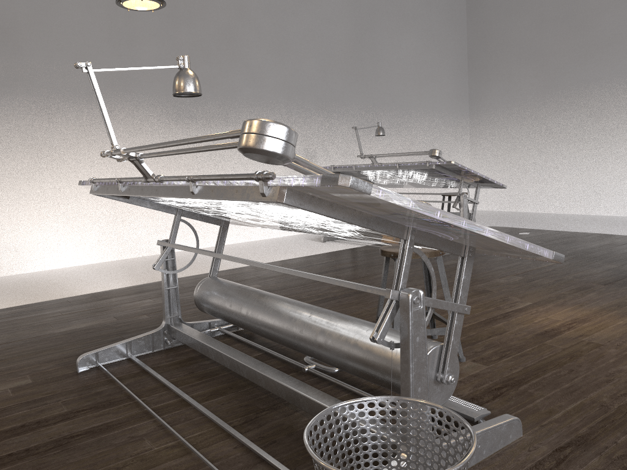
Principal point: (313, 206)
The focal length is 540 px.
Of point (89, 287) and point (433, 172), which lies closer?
point (89, 287)

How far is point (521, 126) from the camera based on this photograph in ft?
29.0

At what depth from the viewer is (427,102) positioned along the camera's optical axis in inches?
353

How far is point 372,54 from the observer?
26.9 feet

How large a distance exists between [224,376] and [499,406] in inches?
46.5

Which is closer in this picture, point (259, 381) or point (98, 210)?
point (259, 381)

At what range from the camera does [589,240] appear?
5775mm

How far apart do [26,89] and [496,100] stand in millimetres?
7080

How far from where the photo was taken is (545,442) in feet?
5.78

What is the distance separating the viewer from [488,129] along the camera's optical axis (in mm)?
9350

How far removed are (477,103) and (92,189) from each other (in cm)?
818

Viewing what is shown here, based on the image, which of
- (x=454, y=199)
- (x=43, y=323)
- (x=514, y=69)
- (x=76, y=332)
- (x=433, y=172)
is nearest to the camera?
(x=76, y=332)

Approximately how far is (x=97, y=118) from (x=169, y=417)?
448cm

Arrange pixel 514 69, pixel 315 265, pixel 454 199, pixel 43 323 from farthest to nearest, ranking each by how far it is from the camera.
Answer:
pixel 454 199 → pixel 514 69 → pixel 315 265 → pixel 43 323

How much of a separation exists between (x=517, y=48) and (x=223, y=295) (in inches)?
307

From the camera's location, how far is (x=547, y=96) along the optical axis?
27.8ft

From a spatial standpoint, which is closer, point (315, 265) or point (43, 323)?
point (43, 323)

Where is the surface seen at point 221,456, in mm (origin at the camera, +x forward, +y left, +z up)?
(1767, 300, -816)

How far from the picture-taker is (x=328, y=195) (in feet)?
4.17

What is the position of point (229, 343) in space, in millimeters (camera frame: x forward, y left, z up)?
(2914, 452, -736)

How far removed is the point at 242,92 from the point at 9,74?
2603 millimetres

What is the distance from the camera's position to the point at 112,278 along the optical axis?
4947 mm

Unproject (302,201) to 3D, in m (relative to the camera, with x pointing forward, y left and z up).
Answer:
(1.31, 0.03, 0.01)
